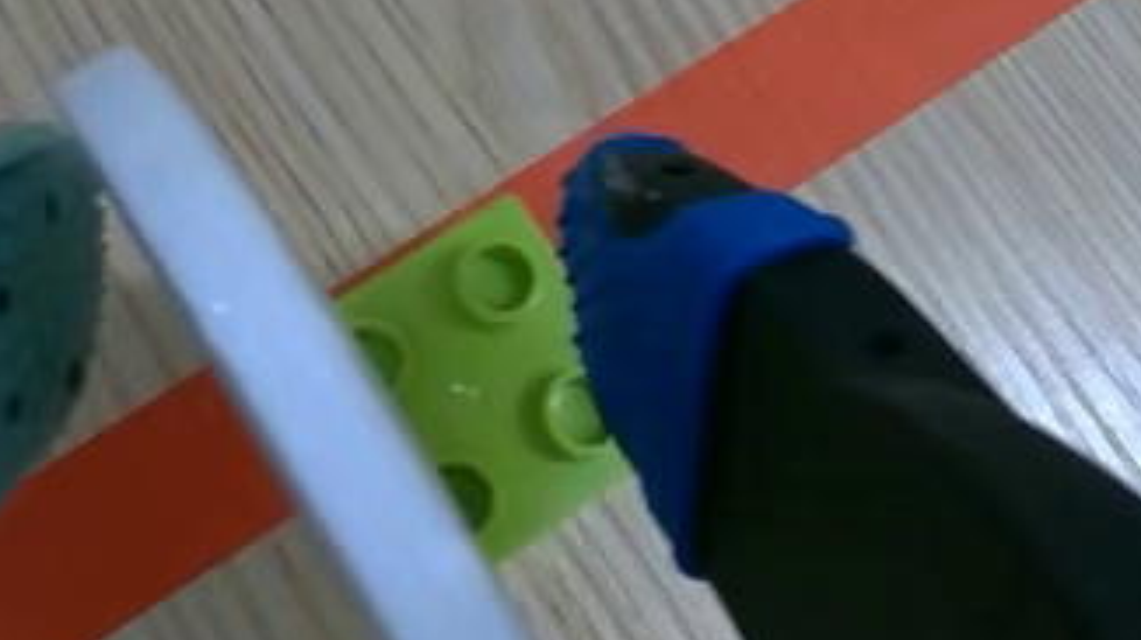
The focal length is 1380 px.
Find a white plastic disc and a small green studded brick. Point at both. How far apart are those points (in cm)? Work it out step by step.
White plastic disc: pixel (334, 473), depth ≈ 7.3 cm
Small green studded brick: pixel (491, 365), depth ≈ 15.4 cm
Difference in the image plane ≈ 1.3 cm
Depth difference = 15.4 - 7.3 = 8.1 cm
Straight-line distance = √(difference in the image plane² + depth difference²) = √(1.3² + 8.1²) = 8.2 cm
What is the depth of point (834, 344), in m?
0.100
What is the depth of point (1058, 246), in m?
0.170
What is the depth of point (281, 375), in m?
0.074
